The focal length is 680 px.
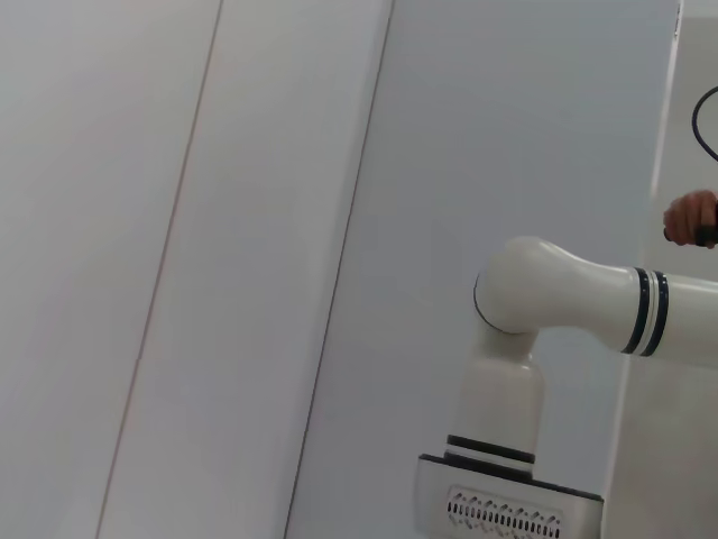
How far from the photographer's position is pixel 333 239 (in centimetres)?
94.3

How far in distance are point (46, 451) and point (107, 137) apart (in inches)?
9.80

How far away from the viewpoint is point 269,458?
2.850 feet

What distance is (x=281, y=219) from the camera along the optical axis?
0.81 m

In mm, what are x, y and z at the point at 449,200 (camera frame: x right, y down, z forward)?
(134, -99, 931)

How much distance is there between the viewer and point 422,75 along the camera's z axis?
0.97 m

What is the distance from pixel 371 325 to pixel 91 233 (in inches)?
18.60

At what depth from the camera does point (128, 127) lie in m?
0.56

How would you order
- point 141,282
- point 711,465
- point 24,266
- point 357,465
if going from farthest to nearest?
1. point 711,465
2. point 357,465
3. point 141,282
4. point 24,266

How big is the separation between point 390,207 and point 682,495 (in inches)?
48.31

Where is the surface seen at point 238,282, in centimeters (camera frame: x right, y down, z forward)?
(-12.3, 1.1, 74.5)

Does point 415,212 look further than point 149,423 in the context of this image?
Yes

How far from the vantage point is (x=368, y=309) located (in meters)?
0.94

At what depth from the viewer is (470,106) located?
3.087 ft

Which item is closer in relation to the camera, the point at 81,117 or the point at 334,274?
the point at 81,117

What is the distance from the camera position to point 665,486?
1.69 meters

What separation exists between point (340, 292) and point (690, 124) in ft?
4.38

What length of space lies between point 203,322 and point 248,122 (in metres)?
0.21

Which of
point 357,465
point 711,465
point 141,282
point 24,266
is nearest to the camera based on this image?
point 24,266

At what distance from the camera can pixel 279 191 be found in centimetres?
79.8

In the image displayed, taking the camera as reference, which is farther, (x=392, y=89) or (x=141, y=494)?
(x=392, y=89)

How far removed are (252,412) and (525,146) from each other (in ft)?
1.61

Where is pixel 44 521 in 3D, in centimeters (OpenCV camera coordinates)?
(-24.0, 19.5, 53.9)
